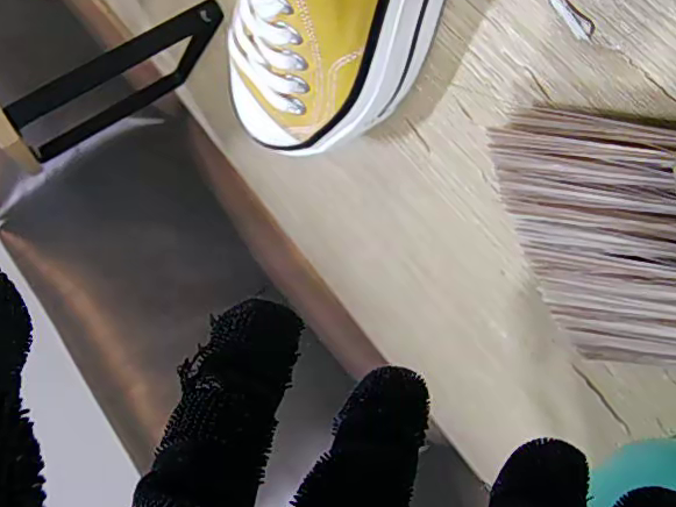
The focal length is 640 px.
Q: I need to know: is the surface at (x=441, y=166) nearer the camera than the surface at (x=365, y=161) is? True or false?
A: true
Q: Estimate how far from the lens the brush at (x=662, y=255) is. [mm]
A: About 179 mm.
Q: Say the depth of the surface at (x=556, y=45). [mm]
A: 196 mm from the camera.
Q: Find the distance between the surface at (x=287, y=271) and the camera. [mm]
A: Depth: 543 mm.
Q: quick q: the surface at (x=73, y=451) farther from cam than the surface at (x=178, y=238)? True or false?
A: false
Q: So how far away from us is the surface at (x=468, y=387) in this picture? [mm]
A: Around 398 mm.
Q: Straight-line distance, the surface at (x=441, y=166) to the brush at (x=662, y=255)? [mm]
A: I'd say 120 mm.
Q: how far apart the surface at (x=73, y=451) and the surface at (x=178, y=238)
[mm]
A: 193 mm
